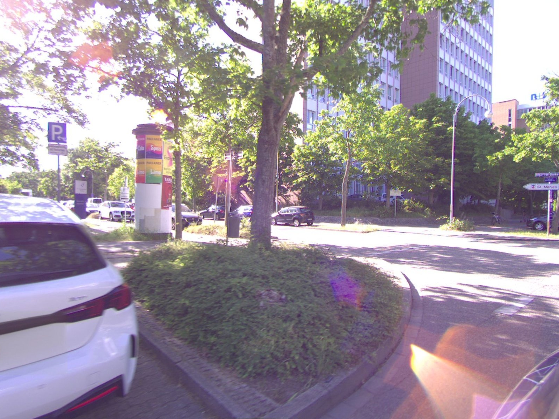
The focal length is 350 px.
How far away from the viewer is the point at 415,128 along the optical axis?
1103 inches

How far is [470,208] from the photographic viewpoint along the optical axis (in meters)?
37.2

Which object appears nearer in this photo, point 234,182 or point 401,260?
point 401,260

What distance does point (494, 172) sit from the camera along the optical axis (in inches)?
1169

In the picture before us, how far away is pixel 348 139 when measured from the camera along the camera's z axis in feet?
72.2

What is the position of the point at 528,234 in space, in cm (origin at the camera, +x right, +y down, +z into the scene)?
(1308, 128, 1929)

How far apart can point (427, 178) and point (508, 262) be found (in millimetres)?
22606

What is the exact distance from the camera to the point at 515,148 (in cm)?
2575

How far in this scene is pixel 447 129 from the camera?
2944 cm

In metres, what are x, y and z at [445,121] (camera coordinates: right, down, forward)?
(13.34, -6.86, 28.96)

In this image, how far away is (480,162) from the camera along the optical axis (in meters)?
26.7

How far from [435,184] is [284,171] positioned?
44.0 feet

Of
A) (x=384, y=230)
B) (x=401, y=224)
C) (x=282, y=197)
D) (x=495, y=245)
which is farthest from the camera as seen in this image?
(x=282, y=197)

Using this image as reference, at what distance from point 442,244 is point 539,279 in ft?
22.6

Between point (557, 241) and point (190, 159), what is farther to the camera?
point (190, 159)

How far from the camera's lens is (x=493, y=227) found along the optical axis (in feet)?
76.5

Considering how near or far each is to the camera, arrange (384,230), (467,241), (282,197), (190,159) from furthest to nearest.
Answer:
1. (282,197)
2. (190,159)
3. (384,230)
4. (467,241)

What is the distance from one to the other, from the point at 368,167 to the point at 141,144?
19.0 metres

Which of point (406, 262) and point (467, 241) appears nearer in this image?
point (406, 262)

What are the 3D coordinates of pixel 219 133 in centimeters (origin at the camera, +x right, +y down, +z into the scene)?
(-256, -311, 1454)

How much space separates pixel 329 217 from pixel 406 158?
7590 millimetres

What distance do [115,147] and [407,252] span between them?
29428 mm

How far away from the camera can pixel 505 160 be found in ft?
87.1
